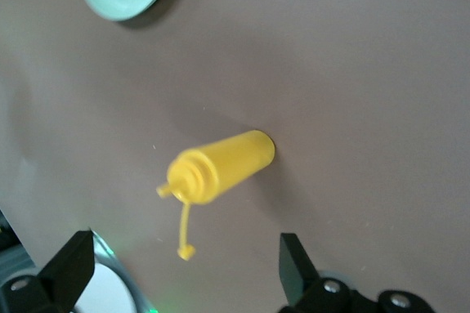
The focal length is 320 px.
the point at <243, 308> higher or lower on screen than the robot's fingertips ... lower
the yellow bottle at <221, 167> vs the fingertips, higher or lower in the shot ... higher
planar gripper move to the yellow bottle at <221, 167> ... 0.8 inches right; 0.4 inches up
